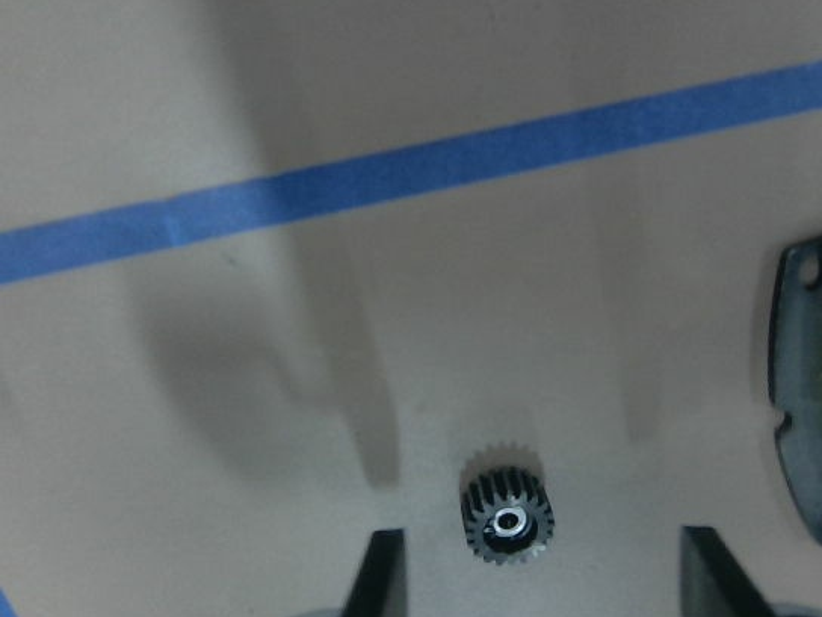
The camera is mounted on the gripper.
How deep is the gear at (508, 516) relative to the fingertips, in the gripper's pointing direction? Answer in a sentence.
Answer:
The axial distance from the jaws to the gear at (508, 516) is 12 millimeters.
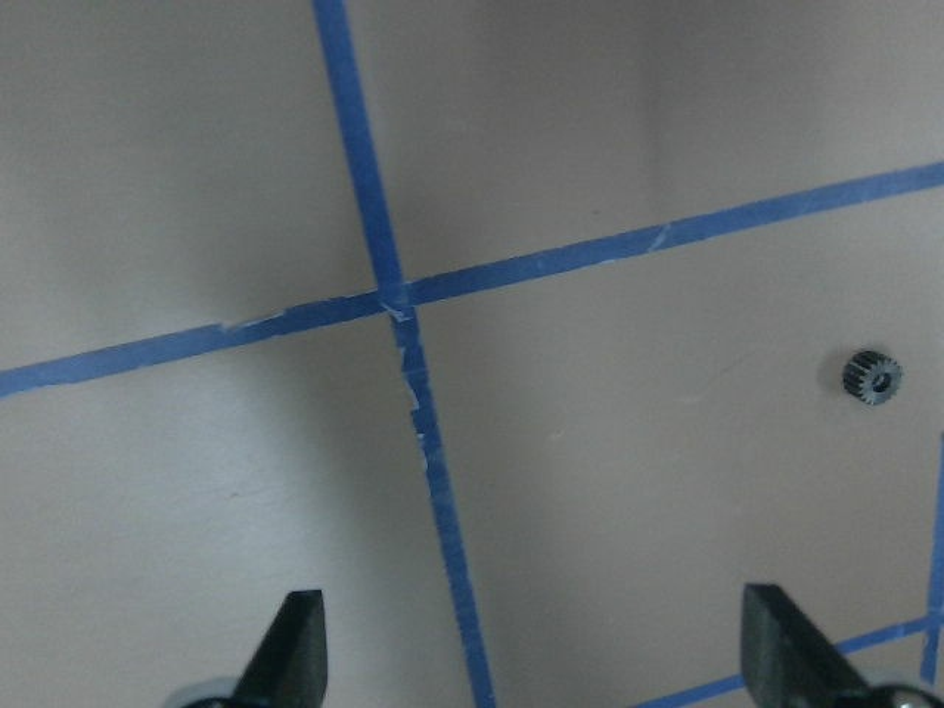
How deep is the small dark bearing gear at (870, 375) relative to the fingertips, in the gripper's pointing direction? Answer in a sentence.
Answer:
The axial distance from the jaws to the small dark bearing gear at (870, 375) is 142 millimeters.
